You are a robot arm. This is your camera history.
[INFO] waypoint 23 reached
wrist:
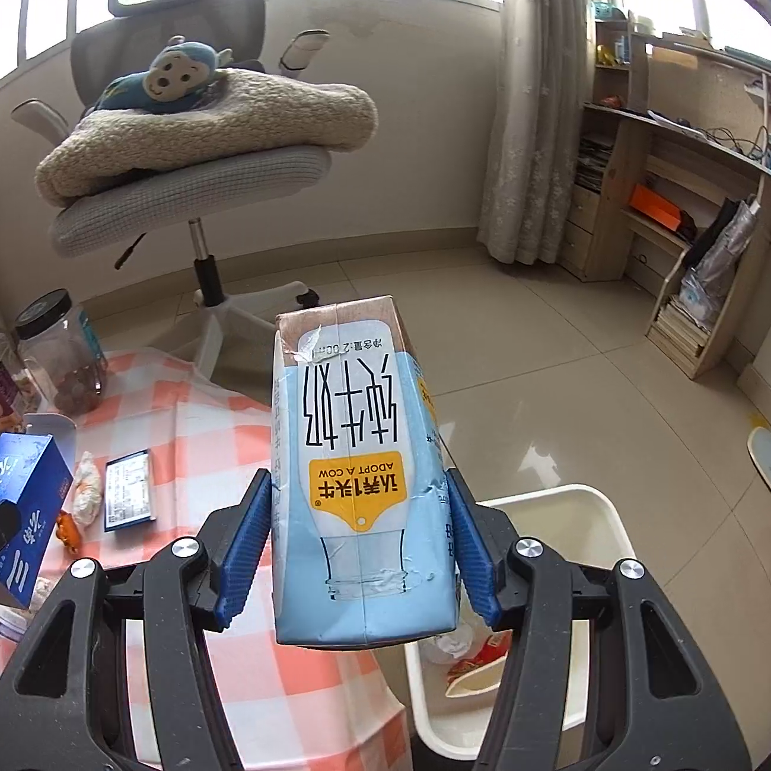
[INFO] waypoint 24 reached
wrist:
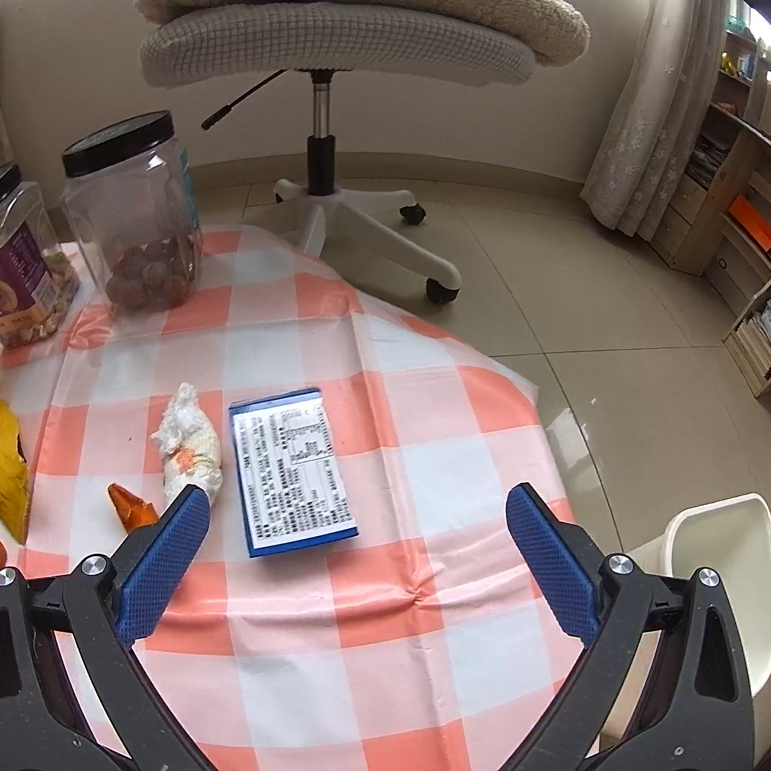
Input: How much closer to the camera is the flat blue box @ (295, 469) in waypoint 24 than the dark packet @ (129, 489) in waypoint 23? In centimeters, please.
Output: 11.6 centimetres
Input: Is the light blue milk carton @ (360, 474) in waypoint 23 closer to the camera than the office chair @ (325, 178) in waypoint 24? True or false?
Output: true
